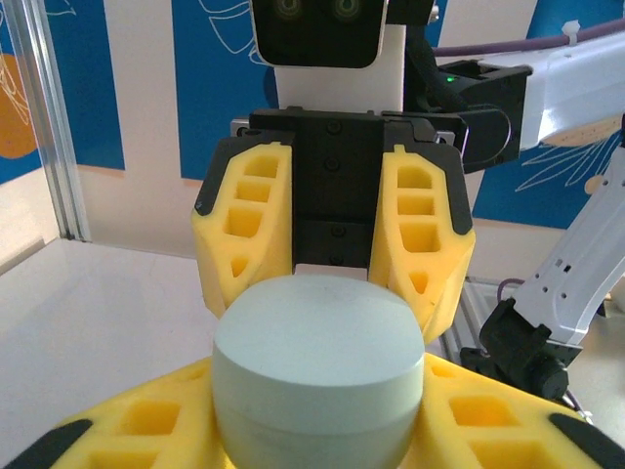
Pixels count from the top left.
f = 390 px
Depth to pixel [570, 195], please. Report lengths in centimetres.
65.9 centimeters.
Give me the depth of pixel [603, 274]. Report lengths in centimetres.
35.5 centimeters.
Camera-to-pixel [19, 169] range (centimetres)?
65.3 centimeters.
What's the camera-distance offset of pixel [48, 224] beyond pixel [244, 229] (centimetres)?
62.2 centimeters.
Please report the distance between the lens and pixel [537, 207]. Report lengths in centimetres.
67.4 centimeters.
